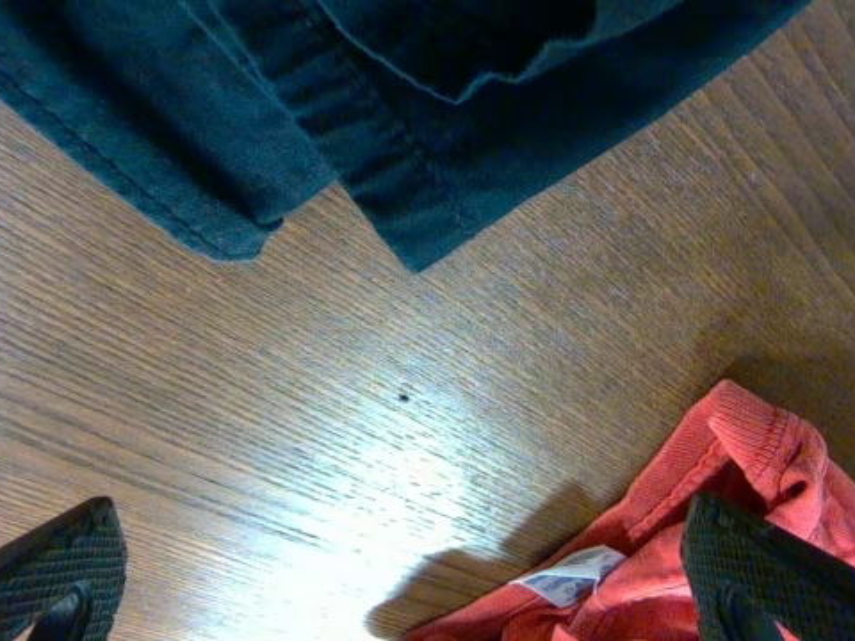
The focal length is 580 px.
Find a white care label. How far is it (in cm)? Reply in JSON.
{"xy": [561, 581], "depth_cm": 19.9}
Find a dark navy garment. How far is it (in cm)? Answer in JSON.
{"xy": [225, 104], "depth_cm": 8.9}
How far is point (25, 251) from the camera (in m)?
0.127
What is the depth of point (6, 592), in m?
0.068
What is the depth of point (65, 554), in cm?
7.9
